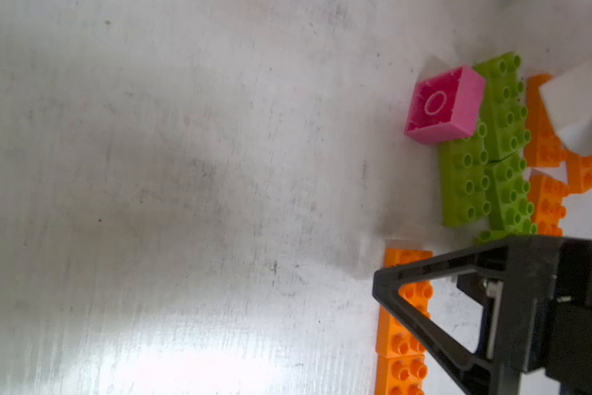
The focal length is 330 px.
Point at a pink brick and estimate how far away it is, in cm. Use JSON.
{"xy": [443, 106], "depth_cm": 18.7}
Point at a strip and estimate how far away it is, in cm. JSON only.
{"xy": [398, 366], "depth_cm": 20.4}
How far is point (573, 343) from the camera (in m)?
0.121
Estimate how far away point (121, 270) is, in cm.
14.7
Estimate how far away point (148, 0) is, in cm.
14.2
